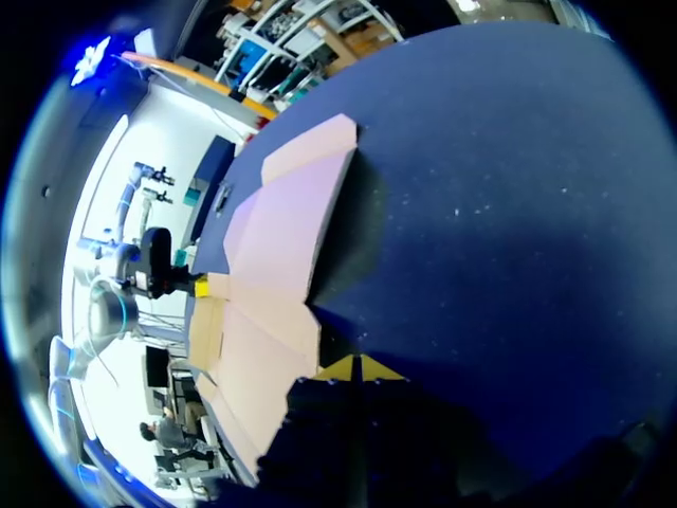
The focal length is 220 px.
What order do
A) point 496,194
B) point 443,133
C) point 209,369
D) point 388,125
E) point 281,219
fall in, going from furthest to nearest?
point 209,369
point 281,219
point 388,125
point 443,133
point 496,194

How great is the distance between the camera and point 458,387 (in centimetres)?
8.2

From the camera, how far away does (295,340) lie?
0.516 feet

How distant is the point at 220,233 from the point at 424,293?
46.9 centimetres

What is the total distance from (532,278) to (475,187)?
0.184ft

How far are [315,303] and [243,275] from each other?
136mm

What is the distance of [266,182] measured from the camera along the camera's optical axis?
0.943ft

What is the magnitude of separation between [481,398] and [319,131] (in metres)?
0.251

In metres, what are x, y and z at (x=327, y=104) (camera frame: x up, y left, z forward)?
(0.246, 0.039, 0.256)

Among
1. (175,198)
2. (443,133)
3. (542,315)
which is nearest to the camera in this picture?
(542,315)

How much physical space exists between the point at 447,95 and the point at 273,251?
0.692ft

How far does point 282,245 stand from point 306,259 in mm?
45

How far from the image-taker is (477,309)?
8.7 cm

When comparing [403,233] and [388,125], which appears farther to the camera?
[388,125]

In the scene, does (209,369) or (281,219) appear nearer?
(281,219)

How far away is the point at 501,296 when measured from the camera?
0.080 metres

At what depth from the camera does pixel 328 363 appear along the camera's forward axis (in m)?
0.133

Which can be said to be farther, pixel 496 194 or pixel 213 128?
pixel 213 128

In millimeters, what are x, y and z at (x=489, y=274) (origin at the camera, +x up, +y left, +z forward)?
(-1, -61, 86)

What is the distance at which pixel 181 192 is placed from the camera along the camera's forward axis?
219.7cm

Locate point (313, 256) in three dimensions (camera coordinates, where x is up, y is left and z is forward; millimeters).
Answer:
(11, 29, 158)

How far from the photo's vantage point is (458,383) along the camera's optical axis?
8.2 cm

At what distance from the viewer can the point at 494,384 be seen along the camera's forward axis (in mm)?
72
